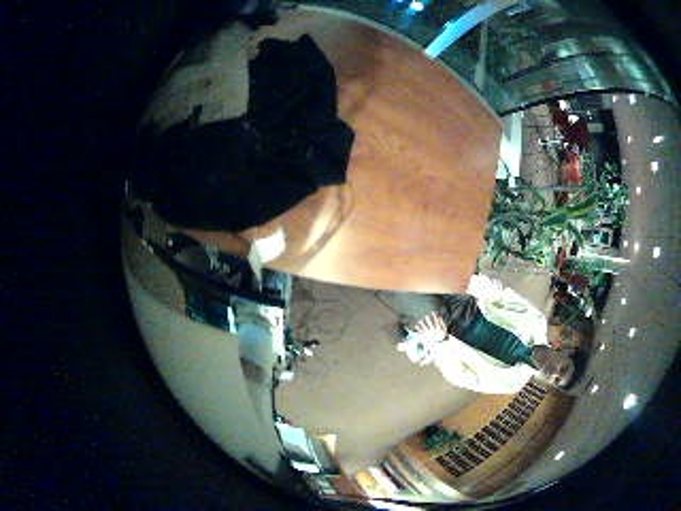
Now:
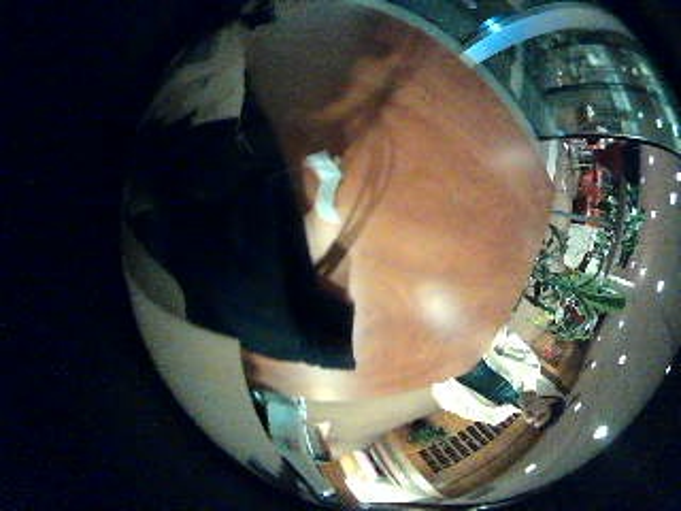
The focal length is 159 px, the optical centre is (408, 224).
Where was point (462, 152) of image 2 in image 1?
[412, 80]
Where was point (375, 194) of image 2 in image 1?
[367, 87]
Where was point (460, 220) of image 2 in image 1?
[415, 109]
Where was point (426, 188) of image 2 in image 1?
[392, 90]
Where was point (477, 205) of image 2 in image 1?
[425, 106]
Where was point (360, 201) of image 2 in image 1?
[361, 88]
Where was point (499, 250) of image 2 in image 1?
[450, 140]
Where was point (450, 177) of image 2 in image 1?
[405, 89]
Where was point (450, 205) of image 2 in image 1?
[407, 100]
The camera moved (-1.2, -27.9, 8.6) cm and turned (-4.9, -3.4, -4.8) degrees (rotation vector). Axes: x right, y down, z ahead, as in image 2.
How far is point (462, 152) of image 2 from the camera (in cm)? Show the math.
Match in image 1: (412, 80)
Lens distortion: too large to triangulate
Depth by eye ≈ 18.3 cm
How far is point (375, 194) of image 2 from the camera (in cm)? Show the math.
Match in image 1: (367, 87)
Lens distortion: too large to triangulate
Depth by eye ≈ 15.0 cm
